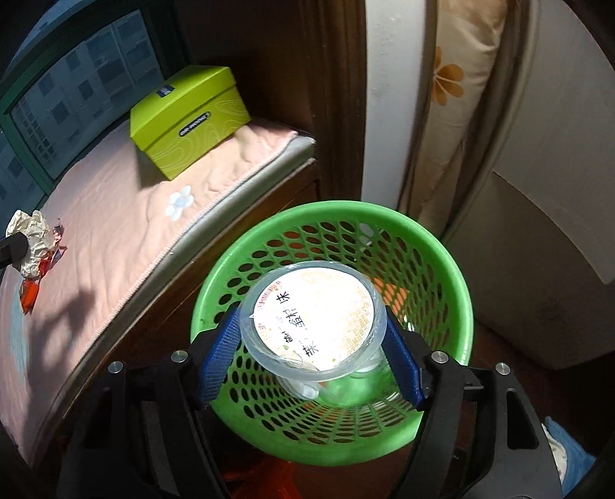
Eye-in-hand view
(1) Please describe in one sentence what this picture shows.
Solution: A gripper with blue pads holds a round, lidded plastic container above a green perforated basket, beside a ledge covered with pink cloth on which a green box and a crumpled wrapper rest.
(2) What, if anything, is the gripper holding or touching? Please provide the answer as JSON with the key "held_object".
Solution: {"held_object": "round plastic container with a printed lid"}
(3) Estimate the camera's range to the lidded plastic cup at pixel (313, 311). (Unit: millimeters) Number only.
Solution: 105
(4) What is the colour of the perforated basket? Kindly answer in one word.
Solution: Green
(5) Checking: how far is the spot at pixel (145, 227) from my camera right now, in millimeters? Number only.
Solution: 221
(6) Where along the depth axis is the spot at pixel (249, 151), counting from the camera, in millimeters? Number only.
Solution: 250
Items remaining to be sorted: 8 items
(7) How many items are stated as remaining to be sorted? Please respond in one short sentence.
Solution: There are 8 items remaining to be sorted.
